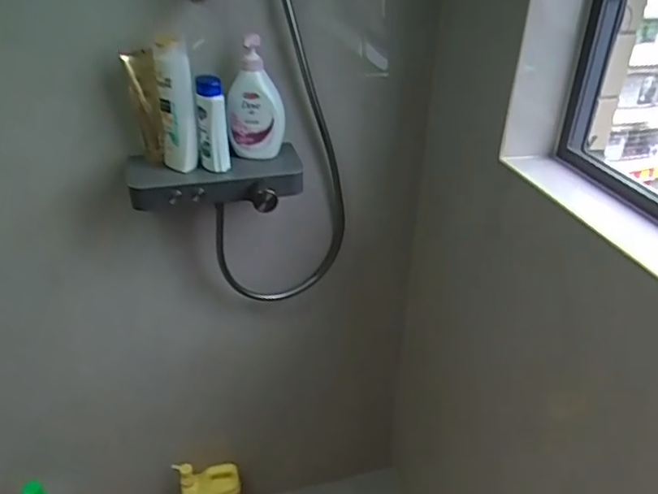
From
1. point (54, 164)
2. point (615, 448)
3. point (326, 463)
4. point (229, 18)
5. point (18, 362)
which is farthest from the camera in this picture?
point (326, 463)

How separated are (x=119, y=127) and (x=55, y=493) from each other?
91.6 cm

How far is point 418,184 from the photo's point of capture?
51.56 inches

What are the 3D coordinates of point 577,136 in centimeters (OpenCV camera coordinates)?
(40.1, -17.7, 91.5)

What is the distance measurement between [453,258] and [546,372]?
35.8 centimetres

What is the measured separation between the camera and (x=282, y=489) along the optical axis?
5.229ft

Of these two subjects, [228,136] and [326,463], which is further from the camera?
[326,463]

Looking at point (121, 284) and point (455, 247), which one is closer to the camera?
point (121, 284)

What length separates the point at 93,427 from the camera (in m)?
1.316

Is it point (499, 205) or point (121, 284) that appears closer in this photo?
point (121, 284)

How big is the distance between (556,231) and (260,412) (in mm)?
888

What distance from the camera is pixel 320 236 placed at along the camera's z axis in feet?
3.694

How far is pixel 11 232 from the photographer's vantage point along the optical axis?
1.042 meters

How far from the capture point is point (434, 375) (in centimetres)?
145.1

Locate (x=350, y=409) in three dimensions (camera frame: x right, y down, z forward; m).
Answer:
(0.056, 0.426, 1.485)

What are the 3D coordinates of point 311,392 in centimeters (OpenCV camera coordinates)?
(-4.4, 36.7, 143.1)

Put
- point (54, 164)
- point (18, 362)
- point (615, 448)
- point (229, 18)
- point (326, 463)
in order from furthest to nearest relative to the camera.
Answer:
point (326, 463) → point (615, 448) → point (18, 362) → point (229, 18) → point (54, 164)

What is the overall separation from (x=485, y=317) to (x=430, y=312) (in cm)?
15.6

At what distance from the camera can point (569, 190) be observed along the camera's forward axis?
0.827m

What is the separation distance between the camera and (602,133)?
95.9 cm

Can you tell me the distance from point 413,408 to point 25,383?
3.025 feet

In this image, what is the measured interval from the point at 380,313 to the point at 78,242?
0.666 metres

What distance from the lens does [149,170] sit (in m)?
0.989
